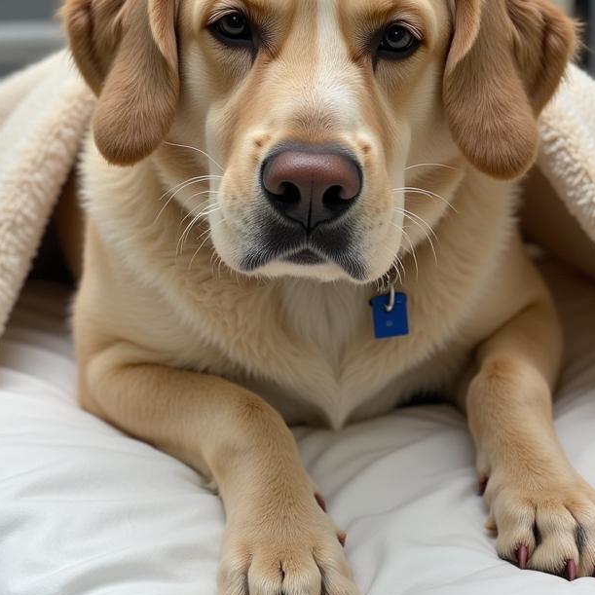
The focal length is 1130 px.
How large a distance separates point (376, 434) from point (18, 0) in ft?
8.80

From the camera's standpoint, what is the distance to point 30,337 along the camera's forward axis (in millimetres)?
1476

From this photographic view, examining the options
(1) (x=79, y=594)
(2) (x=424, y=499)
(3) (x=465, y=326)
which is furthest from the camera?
(3) (x=465, y=326)

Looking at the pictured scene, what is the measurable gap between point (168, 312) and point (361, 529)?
13.4 inches

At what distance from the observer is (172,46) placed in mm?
1136

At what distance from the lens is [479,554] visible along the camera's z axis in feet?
3.23

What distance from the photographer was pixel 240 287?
120 centimetres

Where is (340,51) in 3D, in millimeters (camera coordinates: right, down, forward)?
(40, -232, 1059)

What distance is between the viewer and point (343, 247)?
3.28ft

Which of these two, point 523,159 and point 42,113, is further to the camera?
point 42,113

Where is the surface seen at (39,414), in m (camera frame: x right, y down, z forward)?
(-0.28, 0.12, 1.23)

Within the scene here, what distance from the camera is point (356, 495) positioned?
1.10 meters

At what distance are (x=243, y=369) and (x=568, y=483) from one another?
388 mm

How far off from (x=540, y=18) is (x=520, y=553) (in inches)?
21.9

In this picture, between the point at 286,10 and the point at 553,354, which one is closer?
the point at 286,10

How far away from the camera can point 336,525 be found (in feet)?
3.43

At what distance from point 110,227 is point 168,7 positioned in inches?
10.3

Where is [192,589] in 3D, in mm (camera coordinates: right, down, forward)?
(-85, 238, 942)

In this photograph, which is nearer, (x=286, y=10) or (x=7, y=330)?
(x=286, y=10)

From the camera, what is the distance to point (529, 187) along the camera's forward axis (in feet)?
4.90

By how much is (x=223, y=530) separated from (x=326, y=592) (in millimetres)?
140

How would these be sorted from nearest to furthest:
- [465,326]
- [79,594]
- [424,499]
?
[79,594] → [424,499] → [465,326]

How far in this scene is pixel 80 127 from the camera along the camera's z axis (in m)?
1.41
